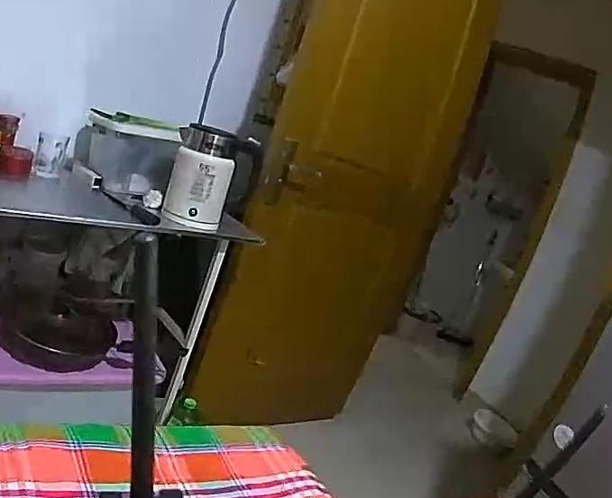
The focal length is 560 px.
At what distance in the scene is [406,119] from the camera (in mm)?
1777

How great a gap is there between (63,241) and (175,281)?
34.5cm

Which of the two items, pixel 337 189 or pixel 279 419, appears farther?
pixel 279 419

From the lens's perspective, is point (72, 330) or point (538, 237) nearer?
point (72, 330)

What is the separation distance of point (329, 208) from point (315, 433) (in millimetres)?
893

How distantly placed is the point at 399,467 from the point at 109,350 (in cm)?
131.7

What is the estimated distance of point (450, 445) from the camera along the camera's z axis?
2.454 metres

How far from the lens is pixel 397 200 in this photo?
1900mm

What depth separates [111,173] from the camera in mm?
1398

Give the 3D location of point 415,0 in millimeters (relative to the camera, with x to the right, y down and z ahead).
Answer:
(389, -777, 1606)

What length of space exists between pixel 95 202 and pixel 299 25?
824 millimetres

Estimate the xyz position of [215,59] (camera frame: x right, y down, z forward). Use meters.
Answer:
(-0.247, -0.601, 1.668)

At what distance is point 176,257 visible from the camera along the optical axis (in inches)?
63.18

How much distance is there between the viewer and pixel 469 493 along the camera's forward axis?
211.1 cm

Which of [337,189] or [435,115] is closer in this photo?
[337,189]

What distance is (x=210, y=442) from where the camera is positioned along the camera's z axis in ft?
1.874

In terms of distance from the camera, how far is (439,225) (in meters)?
3.659
